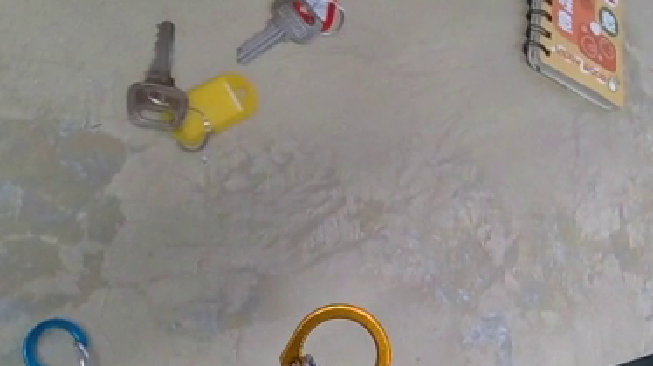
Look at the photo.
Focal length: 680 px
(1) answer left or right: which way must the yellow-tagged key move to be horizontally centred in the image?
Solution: right
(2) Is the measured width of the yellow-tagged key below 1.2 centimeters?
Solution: no
